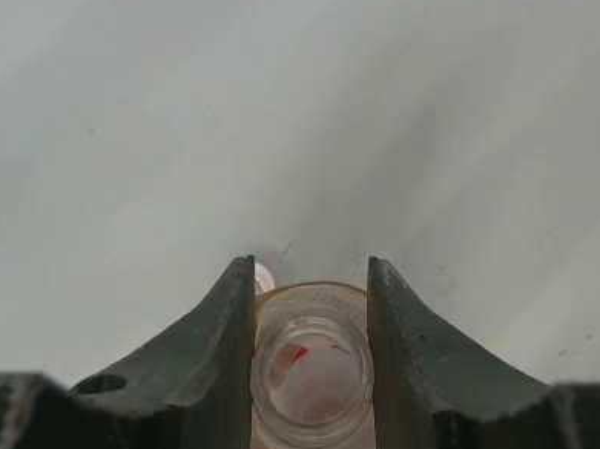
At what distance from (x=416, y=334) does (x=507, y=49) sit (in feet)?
1.10

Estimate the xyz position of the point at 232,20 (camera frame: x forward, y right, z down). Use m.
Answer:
(0.413, -0.047, -0.142)

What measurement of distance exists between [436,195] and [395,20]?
0.13 meters

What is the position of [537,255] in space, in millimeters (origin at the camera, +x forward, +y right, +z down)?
(328, 132, 17)

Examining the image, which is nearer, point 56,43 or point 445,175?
point 445,175

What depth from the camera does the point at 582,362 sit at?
0.998 feet

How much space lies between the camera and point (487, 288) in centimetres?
32.4

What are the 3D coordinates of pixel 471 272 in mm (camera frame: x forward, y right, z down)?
(329, 95, 26)

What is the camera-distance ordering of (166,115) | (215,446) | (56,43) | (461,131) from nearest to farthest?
(215,446), (461,131), (166,115), (56,43)

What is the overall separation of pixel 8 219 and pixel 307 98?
19.9cm

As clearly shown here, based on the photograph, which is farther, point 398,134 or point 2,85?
point 2,85

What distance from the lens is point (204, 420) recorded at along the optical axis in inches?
2.79

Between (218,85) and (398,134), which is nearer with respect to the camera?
(398,134)

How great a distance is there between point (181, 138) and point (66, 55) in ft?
0.37

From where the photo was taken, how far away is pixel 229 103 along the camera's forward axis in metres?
0.39

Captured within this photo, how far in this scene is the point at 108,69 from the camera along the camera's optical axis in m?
0.41

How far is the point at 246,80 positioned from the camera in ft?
1.29

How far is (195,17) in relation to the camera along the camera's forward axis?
41.7 centimetres

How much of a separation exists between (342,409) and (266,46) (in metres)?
0.30

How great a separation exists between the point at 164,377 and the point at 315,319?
0.280 feet

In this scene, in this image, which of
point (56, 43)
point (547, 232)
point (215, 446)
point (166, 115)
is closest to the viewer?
point (215, 446)

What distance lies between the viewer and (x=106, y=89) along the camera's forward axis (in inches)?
15.78

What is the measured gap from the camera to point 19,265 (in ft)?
1.17
